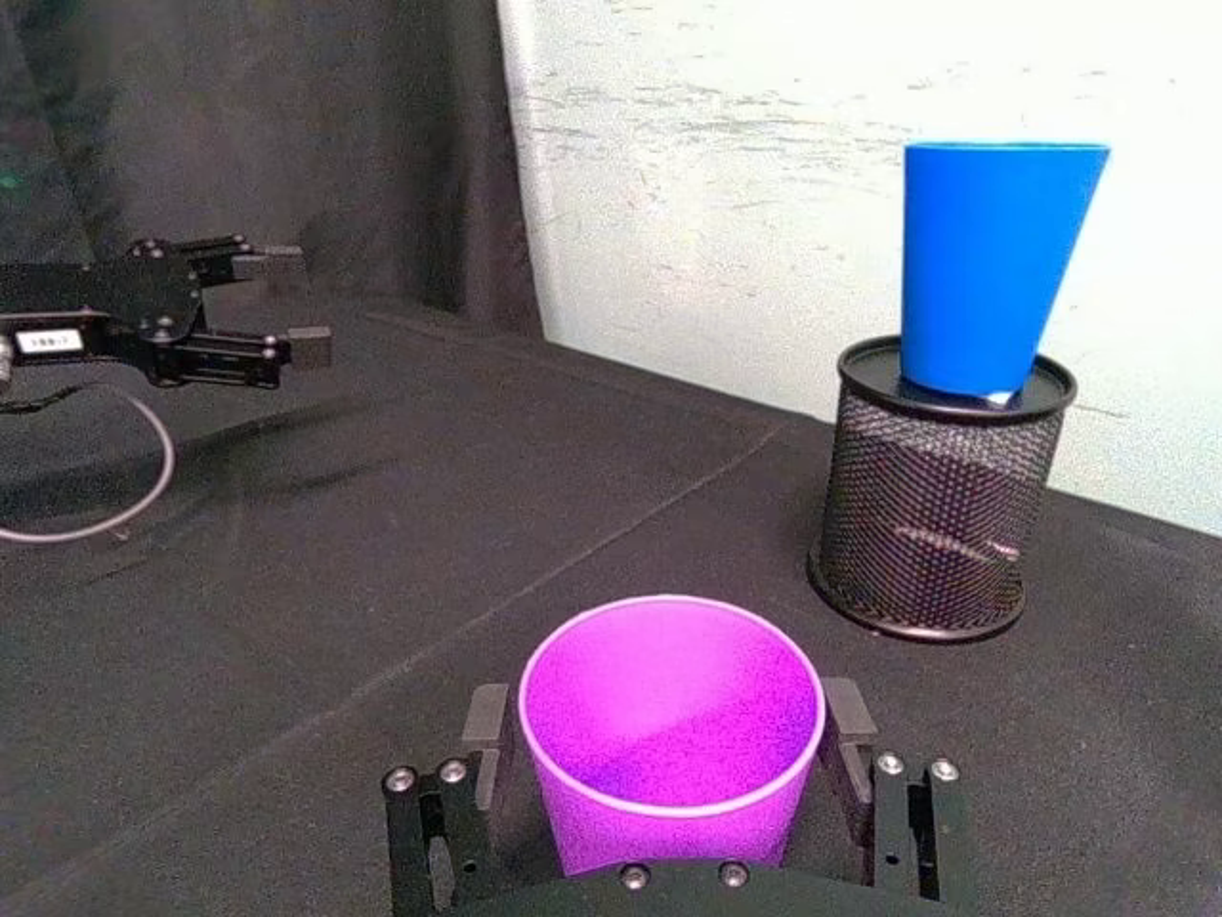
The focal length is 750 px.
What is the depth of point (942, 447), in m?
0.26
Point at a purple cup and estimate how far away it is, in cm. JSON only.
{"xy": [673, 715], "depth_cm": 17.1}
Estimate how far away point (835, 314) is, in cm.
75.3
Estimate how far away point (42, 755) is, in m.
0.25
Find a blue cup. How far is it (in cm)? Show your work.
Position in the image: (995, 211)
Opposite edges: (1001, 393), (1007, 144)
Span in pixels = √((1007 − 1001)² + (393 − 144)²) = 249 px
Physical span ≈ 8.3 cm
Distance from the camera = focal length × physical span ÷ span in pixels = 750 × 8.3 ÷ 249 = 25.0 cm
